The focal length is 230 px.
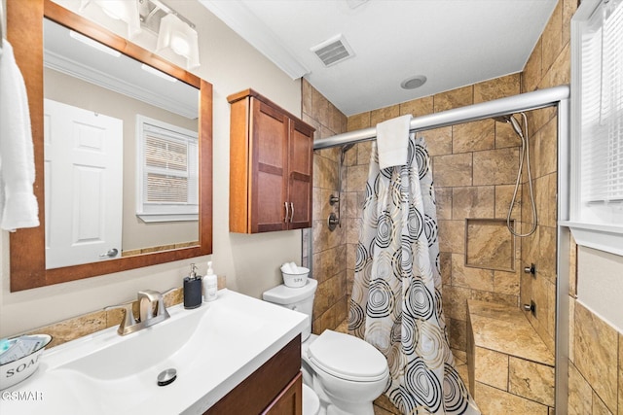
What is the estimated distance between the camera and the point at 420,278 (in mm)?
1571

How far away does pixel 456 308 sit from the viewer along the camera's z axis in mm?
2002

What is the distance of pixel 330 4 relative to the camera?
1.22 metres

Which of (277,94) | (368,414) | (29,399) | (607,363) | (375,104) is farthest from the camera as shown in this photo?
(375,104)

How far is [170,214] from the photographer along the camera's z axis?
1.02 meters

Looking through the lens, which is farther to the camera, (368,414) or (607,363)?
(368,414)

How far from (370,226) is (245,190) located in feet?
3.59

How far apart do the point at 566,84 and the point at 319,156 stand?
1527 millimetres

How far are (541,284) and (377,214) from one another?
3.48 ft

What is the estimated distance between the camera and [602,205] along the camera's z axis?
37.9 inches

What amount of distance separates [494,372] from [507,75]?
2142mm

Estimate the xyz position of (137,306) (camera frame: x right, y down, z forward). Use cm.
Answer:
(-68, 39, 89)

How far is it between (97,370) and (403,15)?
2064 mm

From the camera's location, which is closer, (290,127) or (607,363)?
(607,363)

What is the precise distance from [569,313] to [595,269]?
308 mm

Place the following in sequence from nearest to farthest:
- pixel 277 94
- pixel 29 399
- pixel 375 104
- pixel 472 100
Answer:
pixel 29 399
pixel 277 94
pixel 472 100
pixel 375 104

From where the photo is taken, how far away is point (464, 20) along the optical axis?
4.36ft

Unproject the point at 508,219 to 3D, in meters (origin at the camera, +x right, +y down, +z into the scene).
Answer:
(1.42, 0.08, 1.64)

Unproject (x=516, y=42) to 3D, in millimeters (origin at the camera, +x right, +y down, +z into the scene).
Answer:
(1342, -1084, 1490)

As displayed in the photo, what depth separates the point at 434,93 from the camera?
212 centimetres

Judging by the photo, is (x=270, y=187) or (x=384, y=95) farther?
(x=384, y=95)

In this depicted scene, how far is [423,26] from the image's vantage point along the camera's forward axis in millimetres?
1373

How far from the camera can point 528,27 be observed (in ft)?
4.51
